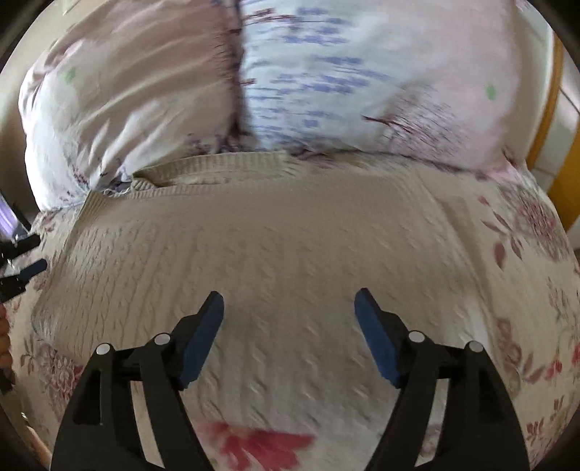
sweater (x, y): x=275, y=253
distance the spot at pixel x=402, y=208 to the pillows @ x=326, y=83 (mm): 147
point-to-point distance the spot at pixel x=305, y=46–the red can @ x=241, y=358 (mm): red can not visible
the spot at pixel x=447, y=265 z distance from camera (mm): 141
